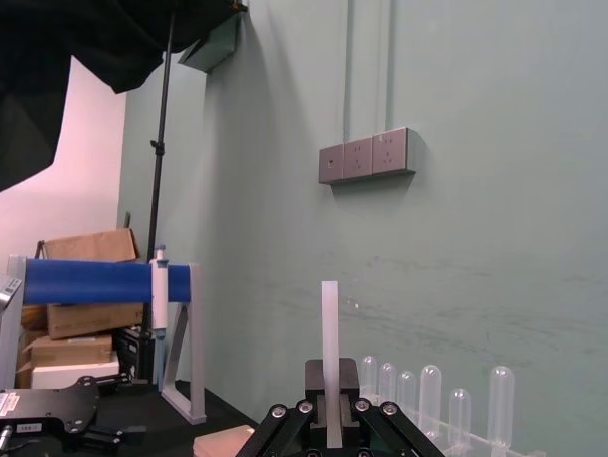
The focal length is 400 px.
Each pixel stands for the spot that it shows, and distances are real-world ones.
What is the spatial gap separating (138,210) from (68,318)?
73.7 centimetres

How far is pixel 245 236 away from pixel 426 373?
1075mm

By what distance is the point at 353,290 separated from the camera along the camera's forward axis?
92.4cm

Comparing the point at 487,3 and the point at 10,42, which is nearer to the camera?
the point at 487,3

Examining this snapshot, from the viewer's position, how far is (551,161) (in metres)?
0.62

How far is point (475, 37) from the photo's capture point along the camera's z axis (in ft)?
2.40

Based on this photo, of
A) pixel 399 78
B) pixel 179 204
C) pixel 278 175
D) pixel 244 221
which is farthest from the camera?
pixel 179 204

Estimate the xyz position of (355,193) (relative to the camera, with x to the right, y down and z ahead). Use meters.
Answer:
(0.123, -0.083, 0.941)

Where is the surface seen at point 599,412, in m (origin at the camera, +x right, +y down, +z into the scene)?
(0.412, 0.257, 0.543)

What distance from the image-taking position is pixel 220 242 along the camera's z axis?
1.46m

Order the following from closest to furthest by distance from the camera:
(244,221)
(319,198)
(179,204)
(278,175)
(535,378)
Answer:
1. (535,378)
2. (319,198)
3. (278,175)
4. (244,221)
5. (179,204)

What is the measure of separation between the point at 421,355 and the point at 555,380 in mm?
236

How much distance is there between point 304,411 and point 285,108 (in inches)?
44.65

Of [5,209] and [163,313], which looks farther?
[5,209]

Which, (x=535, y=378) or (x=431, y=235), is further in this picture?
(x=431, y=235)

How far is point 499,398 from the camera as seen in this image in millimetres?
257

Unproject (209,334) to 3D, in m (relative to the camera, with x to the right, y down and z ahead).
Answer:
(-0.354, 0.398, 1.473)

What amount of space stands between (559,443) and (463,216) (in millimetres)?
382

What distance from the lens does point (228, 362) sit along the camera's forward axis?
135.1cm

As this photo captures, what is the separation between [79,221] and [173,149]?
38.27 inches

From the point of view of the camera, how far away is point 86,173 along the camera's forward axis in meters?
2.44

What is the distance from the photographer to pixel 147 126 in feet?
7.32

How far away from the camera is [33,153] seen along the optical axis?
1199mm
